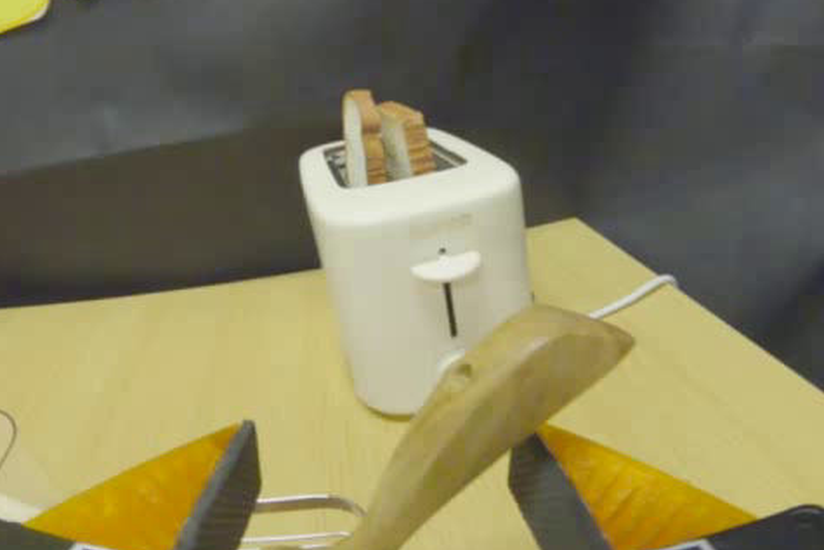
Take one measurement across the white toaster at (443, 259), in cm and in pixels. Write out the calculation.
Physical size ≈ 12.0 cm
Opposite edges: (328, 289), (525, 239)
Apparent size = sqrt((525 - 328)^2 + (289 - 239)^2) = 203 px
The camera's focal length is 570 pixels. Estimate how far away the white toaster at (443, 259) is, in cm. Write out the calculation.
Depth = focal length * physical size / apparent size = 570 * 12.0 / 203 = 33.7 cm
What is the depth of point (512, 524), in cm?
24.2
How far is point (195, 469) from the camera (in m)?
0.12
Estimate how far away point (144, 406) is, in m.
0.39
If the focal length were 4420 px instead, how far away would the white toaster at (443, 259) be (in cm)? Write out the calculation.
Depth = focal length * physical size / apparent size = 4420 * 12.0 / 203 = 261.3 cm
